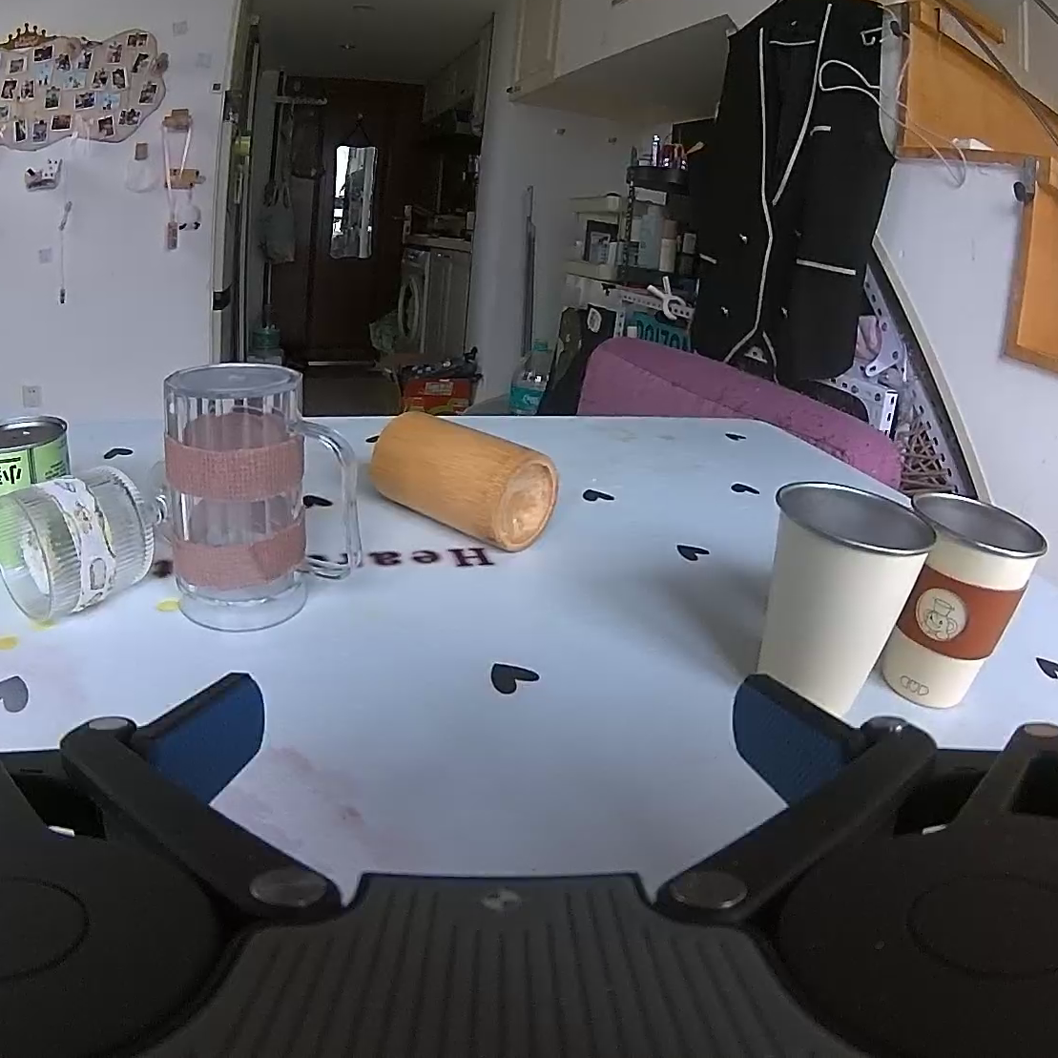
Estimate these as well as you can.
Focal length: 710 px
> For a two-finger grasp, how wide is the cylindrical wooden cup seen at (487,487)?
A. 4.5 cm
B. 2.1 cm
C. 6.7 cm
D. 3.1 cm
C
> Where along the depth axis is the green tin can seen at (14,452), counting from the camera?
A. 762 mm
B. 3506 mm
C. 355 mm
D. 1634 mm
C
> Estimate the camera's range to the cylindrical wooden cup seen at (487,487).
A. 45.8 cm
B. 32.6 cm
A
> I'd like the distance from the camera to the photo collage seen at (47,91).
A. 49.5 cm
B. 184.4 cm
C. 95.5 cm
B
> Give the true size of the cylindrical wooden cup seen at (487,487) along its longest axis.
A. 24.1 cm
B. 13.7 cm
B
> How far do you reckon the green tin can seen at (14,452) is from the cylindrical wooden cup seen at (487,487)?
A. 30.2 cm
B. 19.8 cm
A
